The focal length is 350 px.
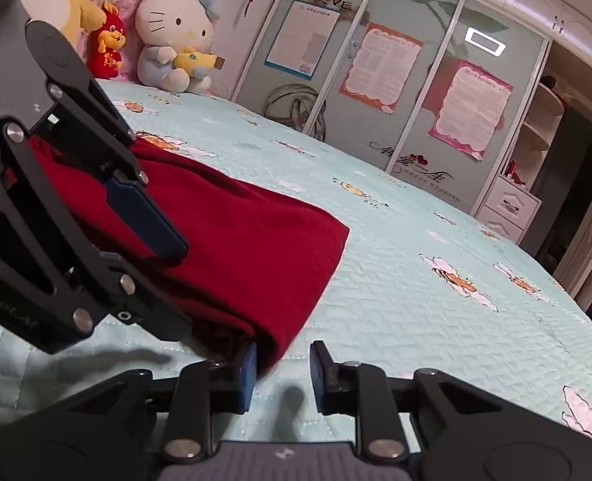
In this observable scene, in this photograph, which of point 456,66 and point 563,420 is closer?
point 563,420

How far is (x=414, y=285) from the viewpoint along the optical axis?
0.40 meters

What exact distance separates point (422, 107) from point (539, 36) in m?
1.21

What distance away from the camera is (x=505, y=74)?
2.00 m

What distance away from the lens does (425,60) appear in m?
2.21

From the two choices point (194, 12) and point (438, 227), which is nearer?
point (438, 227)

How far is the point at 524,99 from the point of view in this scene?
6.514 ft

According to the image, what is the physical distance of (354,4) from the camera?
226.0cm

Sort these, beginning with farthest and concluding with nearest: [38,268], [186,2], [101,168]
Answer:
[186,2] > [101,168] > [38,268]

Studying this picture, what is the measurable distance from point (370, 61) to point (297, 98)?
65.1 centimetres

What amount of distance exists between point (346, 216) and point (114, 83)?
45.01 inches

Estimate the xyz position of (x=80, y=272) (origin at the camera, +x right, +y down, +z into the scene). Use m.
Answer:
(-0.066, 0.009, 0.092)

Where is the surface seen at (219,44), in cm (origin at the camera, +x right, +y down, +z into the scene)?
(-55.7, -148.0, 225.0)

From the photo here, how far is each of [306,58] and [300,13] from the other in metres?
0.43

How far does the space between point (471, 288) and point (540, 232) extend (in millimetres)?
4787

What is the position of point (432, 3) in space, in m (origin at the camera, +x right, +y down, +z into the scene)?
(1.058, -1.858, 2.067)

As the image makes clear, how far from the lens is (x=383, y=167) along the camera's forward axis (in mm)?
2511

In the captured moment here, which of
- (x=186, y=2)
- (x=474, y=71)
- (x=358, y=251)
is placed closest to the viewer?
(x=358, y=251)

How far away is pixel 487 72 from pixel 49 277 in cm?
276.6

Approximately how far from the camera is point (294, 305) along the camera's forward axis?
0.704 ft

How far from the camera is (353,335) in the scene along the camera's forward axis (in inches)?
9.73

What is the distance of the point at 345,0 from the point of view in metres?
2.27

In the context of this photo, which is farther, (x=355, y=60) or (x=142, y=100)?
(x=355, y=60)
